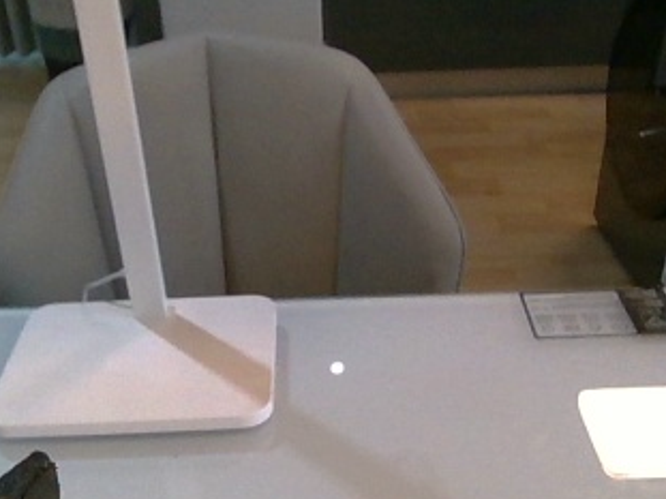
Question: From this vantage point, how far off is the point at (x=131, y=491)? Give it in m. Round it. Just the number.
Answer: 0.60

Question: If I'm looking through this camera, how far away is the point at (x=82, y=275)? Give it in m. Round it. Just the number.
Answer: 0.91

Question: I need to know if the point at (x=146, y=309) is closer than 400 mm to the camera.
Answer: no

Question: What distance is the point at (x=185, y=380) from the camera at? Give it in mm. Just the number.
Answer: 673

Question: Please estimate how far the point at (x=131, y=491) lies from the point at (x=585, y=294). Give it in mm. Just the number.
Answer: 452

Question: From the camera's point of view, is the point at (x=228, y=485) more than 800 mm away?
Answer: no

